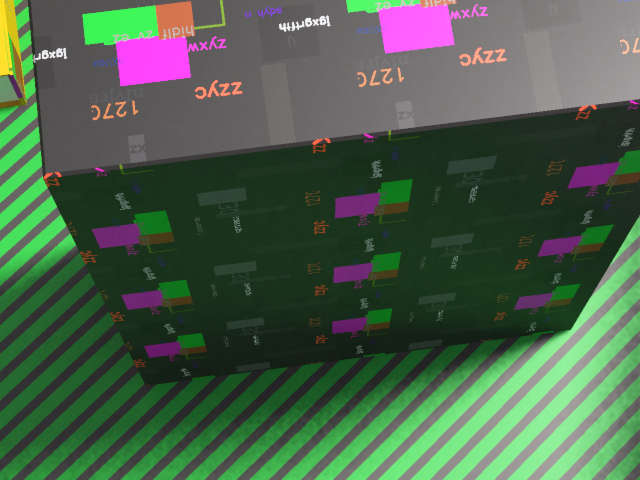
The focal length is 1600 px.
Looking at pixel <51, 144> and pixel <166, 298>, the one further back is pixel <166, 298>.
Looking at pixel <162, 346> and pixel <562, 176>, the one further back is pixel <162, 346>.
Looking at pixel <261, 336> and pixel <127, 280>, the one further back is pixel <261, 336>.
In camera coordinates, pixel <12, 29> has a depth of 0.600 m.
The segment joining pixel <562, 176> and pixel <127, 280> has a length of 0.125 m.
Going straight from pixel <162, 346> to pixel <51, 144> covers 0.168 m.
